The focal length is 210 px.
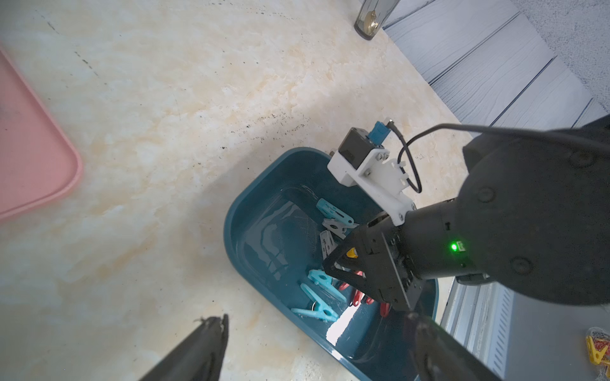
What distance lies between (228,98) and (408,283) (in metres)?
0.306

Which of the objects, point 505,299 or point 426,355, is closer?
point 426,355

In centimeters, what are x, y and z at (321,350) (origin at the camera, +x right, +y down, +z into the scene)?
(1.1, 15.6, 23.6)

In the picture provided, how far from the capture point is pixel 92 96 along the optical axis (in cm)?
22.8

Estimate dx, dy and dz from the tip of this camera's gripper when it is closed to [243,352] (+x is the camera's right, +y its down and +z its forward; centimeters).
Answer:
(-6.5, 8.7, 11.0)

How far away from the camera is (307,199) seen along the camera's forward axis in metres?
0.293

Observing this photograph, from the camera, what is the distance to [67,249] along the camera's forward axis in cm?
17.8

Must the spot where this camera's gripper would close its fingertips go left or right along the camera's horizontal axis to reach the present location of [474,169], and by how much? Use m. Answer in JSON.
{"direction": "right", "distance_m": 0.077}

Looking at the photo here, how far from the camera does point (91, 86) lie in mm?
231

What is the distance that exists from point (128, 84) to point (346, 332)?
372 millimetres

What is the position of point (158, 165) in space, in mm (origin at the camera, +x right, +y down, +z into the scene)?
(-166, -34, 231)

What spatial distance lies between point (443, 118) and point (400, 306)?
59.3 centimetres

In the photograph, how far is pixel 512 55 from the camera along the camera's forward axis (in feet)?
2.652

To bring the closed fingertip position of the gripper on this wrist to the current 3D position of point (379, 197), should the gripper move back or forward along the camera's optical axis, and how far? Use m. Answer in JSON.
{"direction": "forward", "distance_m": 0.088}

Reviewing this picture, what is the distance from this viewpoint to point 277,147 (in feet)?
1.013

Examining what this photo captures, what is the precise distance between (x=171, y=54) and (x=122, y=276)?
0.269 metres

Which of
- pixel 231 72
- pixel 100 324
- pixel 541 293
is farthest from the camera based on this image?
pixel 231 72

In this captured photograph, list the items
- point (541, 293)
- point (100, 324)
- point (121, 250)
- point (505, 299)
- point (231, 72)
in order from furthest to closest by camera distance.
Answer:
1. point (505, 299)
2. point (231, 72)
3. point (121, 250)
4. point (100, 324)
5. point (541, 293)

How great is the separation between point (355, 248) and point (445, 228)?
2.76 inches

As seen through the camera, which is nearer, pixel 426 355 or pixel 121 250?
pixel 426 355

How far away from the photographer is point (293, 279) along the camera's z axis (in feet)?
0.811

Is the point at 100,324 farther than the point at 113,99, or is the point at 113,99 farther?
the point at 113,99

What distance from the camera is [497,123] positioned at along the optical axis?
0.637 metres

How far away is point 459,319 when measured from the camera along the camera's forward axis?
1.124 feet

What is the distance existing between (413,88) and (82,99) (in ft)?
2.128

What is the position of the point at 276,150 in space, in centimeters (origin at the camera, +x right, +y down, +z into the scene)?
(-4.9, -6.7, 30.7)

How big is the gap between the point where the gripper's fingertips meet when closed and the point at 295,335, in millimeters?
162
